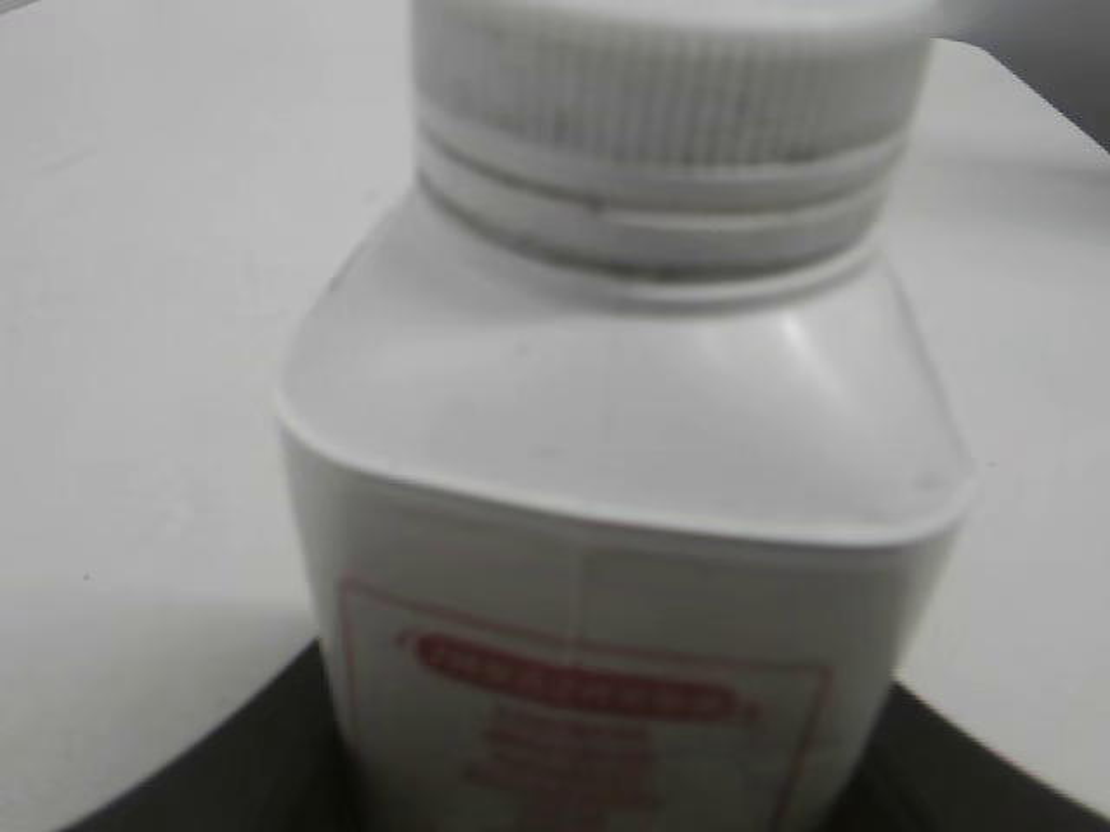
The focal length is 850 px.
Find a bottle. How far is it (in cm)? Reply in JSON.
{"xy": [630, 468], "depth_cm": 19.5}
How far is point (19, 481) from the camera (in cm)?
18.4
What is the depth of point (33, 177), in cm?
30.3
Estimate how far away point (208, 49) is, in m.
0.43
